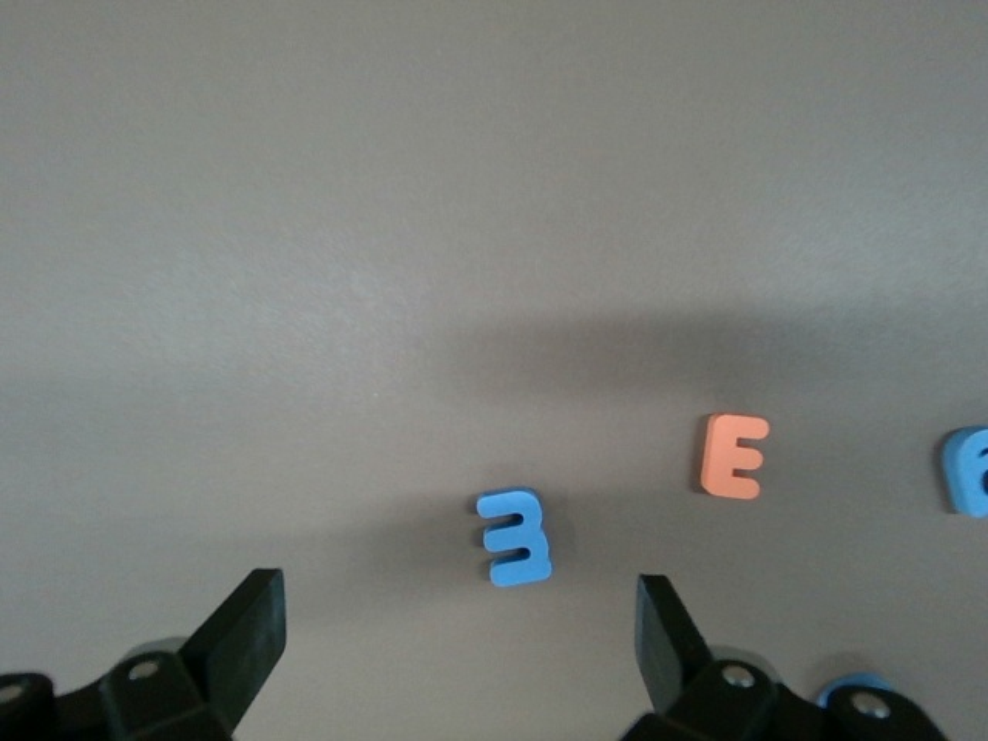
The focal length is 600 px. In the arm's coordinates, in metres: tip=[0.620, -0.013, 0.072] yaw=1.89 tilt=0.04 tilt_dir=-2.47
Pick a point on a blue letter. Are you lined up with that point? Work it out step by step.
Blue letter: at (522, 533)
Spot straight below the gripper: (476, 524)
Offset right in the picture ~ 0.018 m
Offset up in the picture ~ -0.002 m
Picture right, in the arm's axes = (cos(yaw), sin(yaw)) = (cos(1.89), sin(1.89)) = (-0.314, 0.949)
Picture up, in the arm's axes = (-sin(yaw), cos(yaw)) = (-0.949, -0.314)
Move = offset right * picture right + offset up * picture up = 0.018 * (-0.314, 0.949) + (-0.002) * (-0.949, -0.314) = (-0.004, 0.018) m
Target = tip + move = (0.620, -0.013) + (-0.004, 0.018) = (0.616, 0.005) m
Distance to move = sqrt((-0.004)**2 + 0.018**2) = 0.018 m
Lined up (within 0.02 m)? 0.018 < 0.02, so yes
